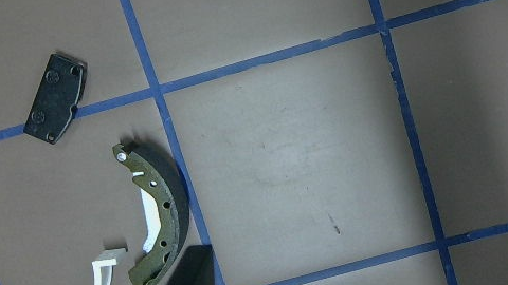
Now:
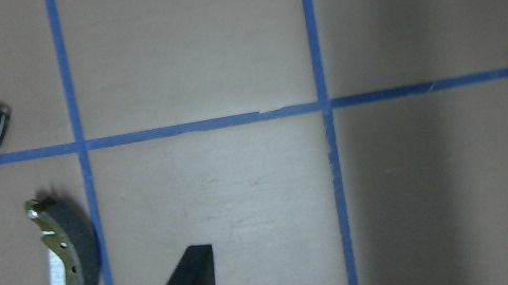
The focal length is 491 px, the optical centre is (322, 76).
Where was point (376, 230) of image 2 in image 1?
[443, 140]
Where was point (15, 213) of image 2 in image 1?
[103, 160]
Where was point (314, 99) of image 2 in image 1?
[371, 22]
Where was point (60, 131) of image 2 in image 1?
[135, 79]
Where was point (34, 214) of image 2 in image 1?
[123, 157]
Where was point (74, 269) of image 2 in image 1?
[167, 204]
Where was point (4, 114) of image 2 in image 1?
[82, 68]
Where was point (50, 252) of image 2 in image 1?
[141, 192]
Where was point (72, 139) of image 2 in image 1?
[147, 85]
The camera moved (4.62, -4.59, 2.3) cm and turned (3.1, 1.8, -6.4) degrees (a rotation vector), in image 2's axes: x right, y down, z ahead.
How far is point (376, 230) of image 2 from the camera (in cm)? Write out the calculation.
Match in image 1: (443, 140)
Lens distortion: small
Without the rotation = (443, 140) rotated by (-3.1, -1.8, 6.4) degrees = (418, 179)
Parallax in y = 179 - 230 = -51 px
Pixels from centre = 179 - 76 = 103 px
Depth = (focal length · move down - pixels from centre · move ahead) / parallax = (491 · (-4.59) - 103 · 2.3) / (-51) = (-2253.69 - 236.9) / (-51) = -2490.59 / (-51) = 48.8 cm
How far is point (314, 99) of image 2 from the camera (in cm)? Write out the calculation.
Match in image 1: (371, 22)
Lens distortion: small
Without the rotation = (371, 22) rotated by (-3.1, -1.8, 6.4) degrees = (360, 54)
Parallax in x = 360 - 314 = 46 px
Pixels from centre = 360 - 322 = 38 px
Depth = (focal length · move right - pixels from centre · move ahead) / parallax = (491 · 4.62 - 38 · 2.3) / 46 = (2268.42 - 87.4) / 46 = 2181.02 / 46 = 47.4 cm
